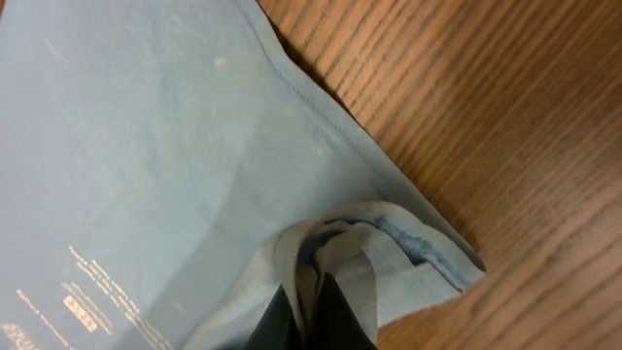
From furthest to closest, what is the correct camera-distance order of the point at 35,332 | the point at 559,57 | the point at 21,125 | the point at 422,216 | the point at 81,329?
the point at 35,332 → the point at 81,329 → the point at 21,125 → the point at 422,216 → the point at 559,57

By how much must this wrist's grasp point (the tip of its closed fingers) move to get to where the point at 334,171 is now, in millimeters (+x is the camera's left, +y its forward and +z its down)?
(-14, 75, -36)

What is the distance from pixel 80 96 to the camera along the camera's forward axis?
218 mm

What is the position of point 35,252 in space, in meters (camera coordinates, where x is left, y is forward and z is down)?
(0.255, 0.292, 0.073)

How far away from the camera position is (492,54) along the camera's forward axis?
132 millimetres

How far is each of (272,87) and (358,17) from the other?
0.055 meters

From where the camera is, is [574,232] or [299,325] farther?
[574,232]

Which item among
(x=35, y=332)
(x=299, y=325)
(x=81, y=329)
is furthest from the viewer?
(x=35, y=332)

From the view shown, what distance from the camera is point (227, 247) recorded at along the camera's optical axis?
21.1 cm

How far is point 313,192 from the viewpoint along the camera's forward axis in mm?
178

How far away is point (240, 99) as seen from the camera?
17.7cm

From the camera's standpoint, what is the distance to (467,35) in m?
0.133

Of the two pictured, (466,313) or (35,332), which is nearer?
(466,313)

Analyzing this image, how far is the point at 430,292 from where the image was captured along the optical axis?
0.164m

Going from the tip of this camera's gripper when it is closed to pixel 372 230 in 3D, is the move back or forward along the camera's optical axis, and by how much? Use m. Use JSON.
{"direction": "forward", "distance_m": 0.066}

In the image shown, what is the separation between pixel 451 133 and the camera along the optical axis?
0.146 meters

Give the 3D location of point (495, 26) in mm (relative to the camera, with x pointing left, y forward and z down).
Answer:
(-77, 129, -61)

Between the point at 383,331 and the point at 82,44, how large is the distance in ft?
0.866

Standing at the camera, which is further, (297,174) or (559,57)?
(297,174)

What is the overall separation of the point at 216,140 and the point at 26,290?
29.4cm

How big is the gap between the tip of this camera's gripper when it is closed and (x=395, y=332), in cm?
11.9

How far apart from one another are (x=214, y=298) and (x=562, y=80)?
0.779 ft

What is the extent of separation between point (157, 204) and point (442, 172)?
186 mm

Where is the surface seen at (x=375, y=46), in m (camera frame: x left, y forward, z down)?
(-0.031, 0.146, -0.059)

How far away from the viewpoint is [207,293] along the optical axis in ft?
0.752

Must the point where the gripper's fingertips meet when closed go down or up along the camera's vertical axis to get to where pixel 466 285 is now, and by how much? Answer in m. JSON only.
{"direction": "down", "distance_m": 0.022}

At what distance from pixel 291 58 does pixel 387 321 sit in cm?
15.4
